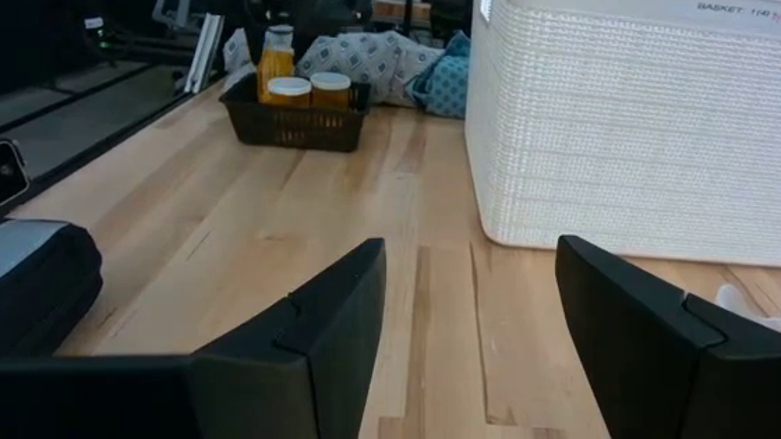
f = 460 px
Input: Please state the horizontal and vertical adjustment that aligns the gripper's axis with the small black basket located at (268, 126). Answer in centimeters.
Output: Left by 19.2 centimeters and down by 5.2 centimeters
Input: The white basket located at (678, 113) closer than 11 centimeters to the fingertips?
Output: No
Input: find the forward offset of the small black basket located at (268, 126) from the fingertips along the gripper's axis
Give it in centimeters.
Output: 38.1 centimeters
